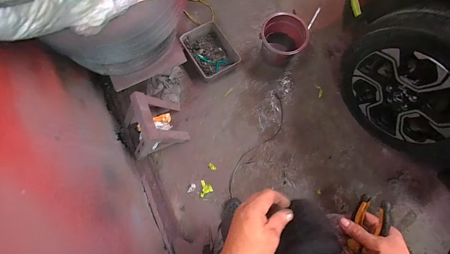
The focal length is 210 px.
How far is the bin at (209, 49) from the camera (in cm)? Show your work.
Endpoints: (196, 27), (226, 74)
True span ≈ 37.5 cm
Span in pixels = √((226 − 196)² + (74 − 27)²) = 56 px
Depth = focal length × true span ÷ span in pixels = 210 × 37.5 ÷ 56 = 140.6 cm
